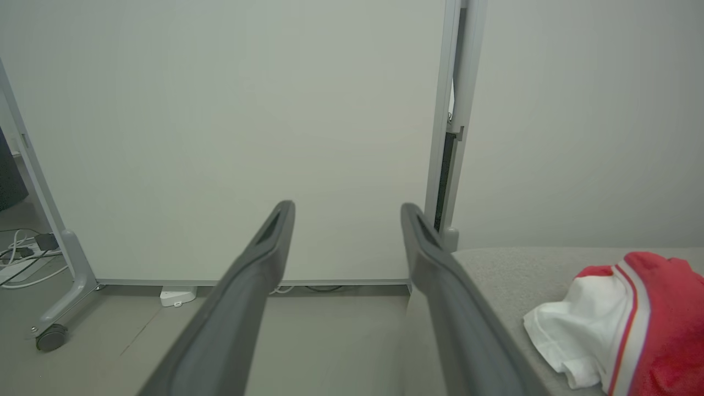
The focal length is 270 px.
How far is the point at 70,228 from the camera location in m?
0.69

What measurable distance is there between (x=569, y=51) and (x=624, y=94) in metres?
0.17

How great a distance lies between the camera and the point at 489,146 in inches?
24.01

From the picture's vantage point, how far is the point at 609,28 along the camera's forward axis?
0.51 metres

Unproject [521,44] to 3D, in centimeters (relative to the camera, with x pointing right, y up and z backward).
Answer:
(34.3, 30.4, -52.6)

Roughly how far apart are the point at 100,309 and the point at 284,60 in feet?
2.85

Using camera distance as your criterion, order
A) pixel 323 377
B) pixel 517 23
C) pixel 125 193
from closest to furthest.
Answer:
pixel 517 23 → pixel 323 377 → pixel 125 193

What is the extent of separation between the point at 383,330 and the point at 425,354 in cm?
38.3

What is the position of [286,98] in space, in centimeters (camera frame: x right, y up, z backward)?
(-13.6, 20.6, -56.7)

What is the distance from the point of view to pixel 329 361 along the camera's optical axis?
613 millimetres

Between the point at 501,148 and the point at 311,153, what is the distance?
1.428 feet

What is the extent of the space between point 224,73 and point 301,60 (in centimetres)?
16.2

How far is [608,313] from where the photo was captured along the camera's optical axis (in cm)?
21.8

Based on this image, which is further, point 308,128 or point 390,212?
point 390,212

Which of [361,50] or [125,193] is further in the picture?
[125,193]

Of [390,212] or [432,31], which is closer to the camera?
[432,31]

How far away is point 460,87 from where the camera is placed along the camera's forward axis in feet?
1.84

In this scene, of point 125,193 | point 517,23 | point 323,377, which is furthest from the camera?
point 125,193

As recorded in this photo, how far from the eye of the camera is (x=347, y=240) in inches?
27.65

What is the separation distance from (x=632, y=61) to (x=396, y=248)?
66.0 cm

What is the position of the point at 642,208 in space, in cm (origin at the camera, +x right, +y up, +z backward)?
(76.6, -3.3, -66.8)

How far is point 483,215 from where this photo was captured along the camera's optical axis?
0.68 m

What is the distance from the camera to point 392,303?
77.5 cm
